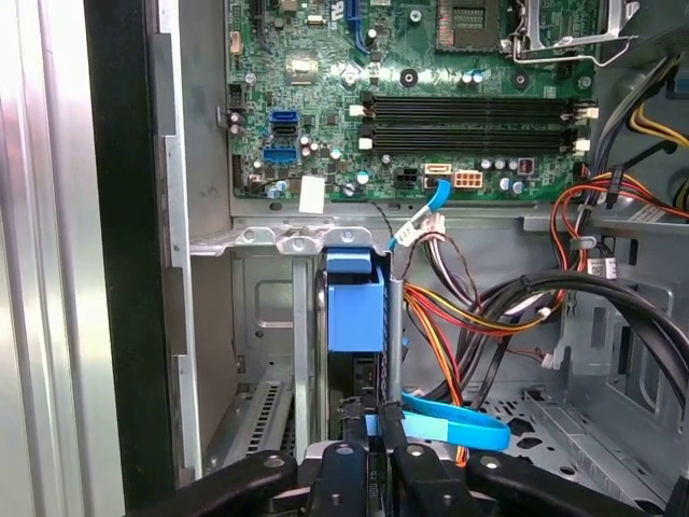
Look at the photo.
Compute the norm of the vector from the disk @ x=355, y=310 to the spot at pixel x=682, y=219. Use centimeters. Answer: 22.5
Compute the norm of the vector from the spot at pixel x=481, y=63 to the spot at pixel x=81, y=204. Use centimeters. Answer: 30.3
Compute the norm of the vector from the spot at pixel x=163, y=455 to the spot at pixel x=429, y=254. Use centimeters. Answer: 20.7
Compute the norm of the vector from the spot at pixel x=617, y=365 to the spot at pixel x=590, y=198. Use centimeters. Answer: 13.2
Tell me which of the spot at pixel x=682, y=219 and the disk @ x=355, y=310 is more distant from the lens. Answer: spot at pixel x=682, y=219
